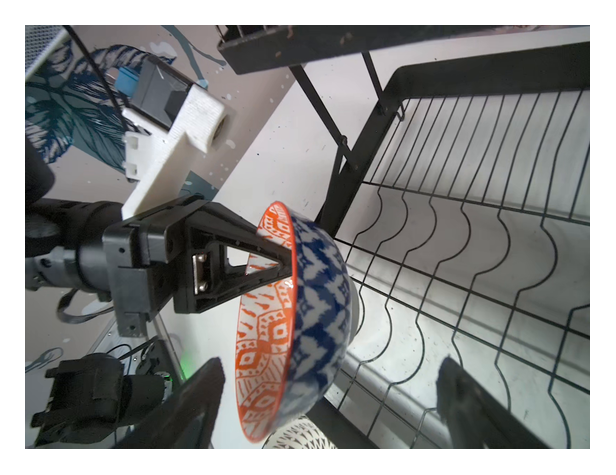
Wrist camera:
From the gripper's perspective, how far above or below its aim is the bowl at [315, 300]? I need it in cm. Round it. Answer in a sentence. For the arm to point straight at the bowl at [315, 300], its up/down shift in the gripper's own frame is 2 cm up.
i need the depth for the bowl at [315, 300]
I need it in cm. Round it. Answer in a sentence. The photo places the bowl at [315, 300] at a depth of 10 cm.
